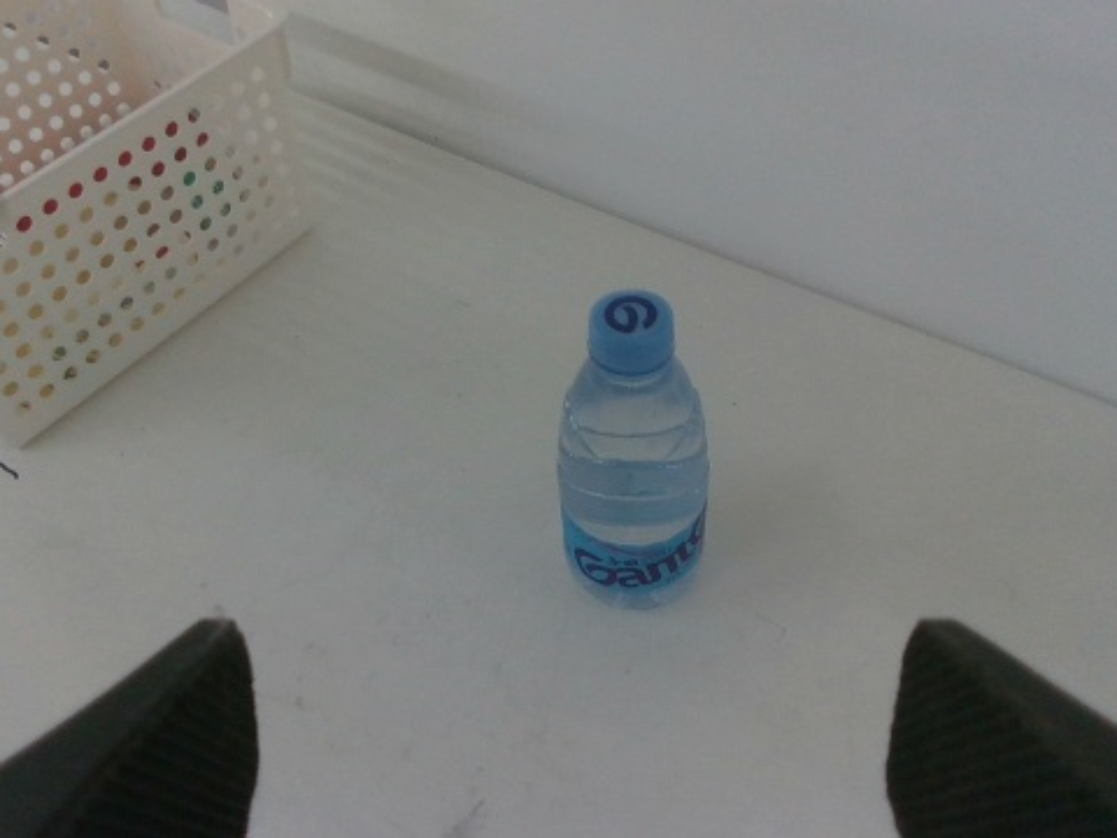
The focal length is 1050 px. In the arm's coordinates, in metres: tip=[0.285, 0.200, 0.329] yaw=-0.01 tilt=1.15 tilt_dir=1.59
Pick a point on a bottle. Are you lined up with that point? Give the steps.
Bottle: at (634, 478)
Where the gripper would land if lowered straight down: below the picture
Error right in the picture ≈ 0.027 m
Error up in the picture ≈ 0.219 m
Picture right, in the arm's axes = (cos(yaw), sin(yaw)) = (cos(-0.01), sin(-0.01)) = (1.000, -0.010)
Picture up, in the arm's axes = (-sin(yaw), cos(yaw)) = (0.010, 1.000)
Move = error right × picture right + error up × picture up = 0.027 × (1.000, -0.010) + 0.219 × (0.010, 1.000) = (0.029, 0.219) m
Target = tip + move = (0.285, 0.200) + (0.029, 0.219) = (0.314, 0.419) m
Length of the move = √(0.029² + 0.219²) = 0.221 m
Lined up (within 0.02 m)? 0.221 ≥ 0.02, so no
